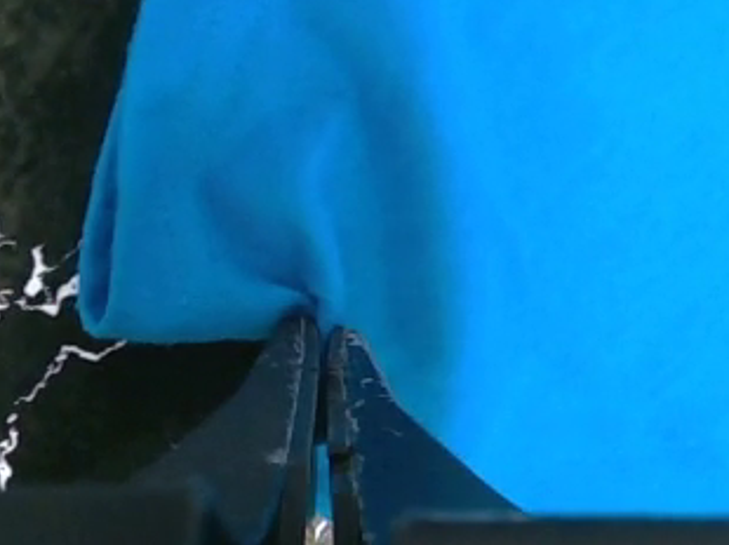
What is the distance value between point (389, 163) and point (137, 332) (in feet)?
0.171

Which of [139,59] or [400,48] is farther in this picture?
[400,48]

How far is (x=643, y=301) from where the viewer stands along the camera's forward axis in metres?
0.189

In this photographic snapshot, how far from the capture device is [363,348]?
134mm

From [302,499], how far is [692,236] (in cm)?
13.3

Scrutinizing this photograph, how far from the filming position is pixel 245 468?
89 millimetres

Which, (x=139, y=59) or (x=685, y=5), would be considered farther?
(x=685, y=5)

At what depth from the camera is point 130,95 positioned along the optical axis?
0.441ft

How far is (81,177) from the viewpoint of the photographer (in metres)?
0.137

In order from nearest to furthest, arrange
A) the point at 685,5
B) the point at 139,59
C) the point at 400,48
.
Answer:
the point at 139,59 < the point at 400,48 < the point at 685,5

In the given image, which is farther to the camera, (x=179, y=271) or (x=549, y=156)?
(x=549, y=156)

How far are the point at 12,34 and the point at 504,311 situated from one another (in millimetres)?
100

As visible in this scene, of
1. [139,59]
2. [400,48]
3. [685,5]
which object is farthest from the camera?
[685,5]

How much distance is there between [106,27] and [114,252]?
0.034 m

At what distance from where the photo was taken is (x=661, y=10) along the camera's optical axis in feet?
0.576

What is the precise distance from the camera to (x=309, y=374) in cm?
12.1

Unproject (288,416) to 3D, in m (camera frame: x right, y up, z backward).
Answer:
(-0.009, -0.016, -0.103)

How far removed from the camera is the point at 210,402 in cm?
15.0

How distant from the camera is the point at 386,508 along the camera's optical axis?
0.079m

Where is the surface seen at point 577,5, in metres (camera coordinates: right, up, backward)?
(0.039, 0.050, -0.169)

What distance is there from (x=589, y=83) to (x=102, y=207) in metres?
0.094

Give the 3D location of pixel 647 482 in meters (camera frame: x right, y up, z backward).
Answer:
(0.060, -0.044, -0.197)
